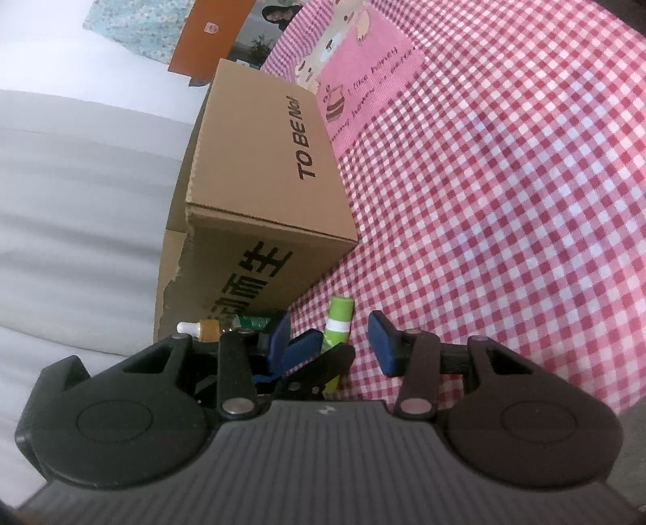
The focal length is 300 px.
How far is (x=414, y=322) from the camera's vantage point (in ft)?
0.537

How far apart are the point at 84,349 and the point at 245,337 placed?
50.51 inches

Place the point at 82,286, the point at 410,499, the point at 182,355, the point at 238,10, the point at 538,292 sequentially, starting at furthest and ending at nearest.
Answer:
the point at 82,286
the point at 238,10
the point at 538,292
the point at 182,355
the point at 410,499

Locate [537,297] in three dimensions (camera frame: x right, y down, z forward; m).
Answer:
(0.092, 0.020, 0.109)

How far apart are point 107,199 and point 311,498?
1.616 meters

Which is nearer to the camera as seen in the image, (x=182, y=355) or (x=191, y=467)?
(x=191, y=467)

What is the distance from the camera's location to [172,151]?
4.704ft

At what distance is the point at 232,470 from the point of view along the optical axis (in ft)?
0.129

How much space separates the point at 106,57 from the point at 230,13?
1.270 metres

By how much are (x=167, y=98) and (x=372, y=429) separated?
1891 millimetres

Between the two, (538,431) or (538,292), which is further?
(538,292)

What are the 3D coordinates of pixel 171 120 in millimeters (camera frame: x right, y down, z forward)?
(-848, -717, 1350)

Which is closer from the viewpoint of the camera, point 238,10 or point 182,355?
point 182,355

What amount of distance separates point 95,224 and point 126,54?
120.4 cm

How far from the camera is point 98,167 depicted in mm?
1178

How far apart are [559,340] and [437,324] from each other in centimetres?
6.8

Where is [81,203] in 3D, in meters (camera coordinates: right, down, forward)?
(-1.201, -0.242, 1.084)

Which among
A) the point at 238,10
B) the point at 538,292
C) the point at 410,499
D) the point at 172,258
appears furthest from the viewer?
the point at 238,10

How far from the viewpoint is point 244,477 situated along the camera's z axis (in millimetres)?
38

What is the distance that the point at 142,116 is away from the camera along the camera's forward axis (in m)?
1.302

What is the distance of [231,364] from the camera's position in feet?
0.243

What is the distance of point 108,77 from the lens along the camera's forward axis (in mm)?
1222

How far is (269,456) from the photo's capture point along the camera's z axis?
0.141 feet
